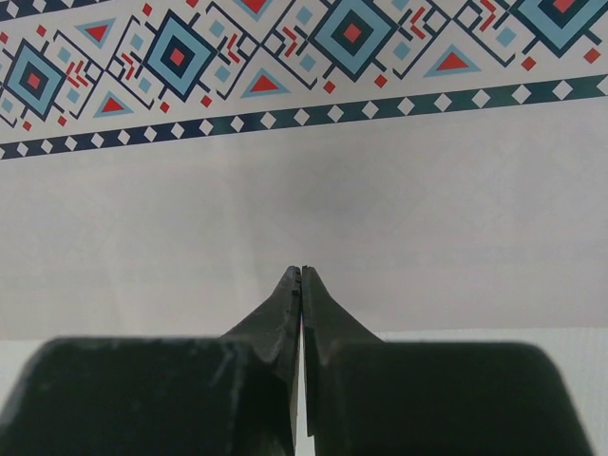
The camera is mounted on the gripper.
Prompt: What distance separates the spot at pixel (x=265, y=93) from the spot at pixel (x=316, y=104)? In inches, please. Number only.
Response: 1.1

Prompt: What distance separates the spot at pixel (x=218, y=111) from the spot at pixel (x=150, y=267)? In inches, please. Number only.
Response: 4.4

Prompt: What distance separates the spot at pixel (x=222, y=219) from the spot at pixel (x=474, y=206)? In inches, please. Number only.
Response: 5.7

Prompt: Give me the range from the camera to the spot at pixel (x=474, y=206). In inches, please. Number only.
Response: 7.9

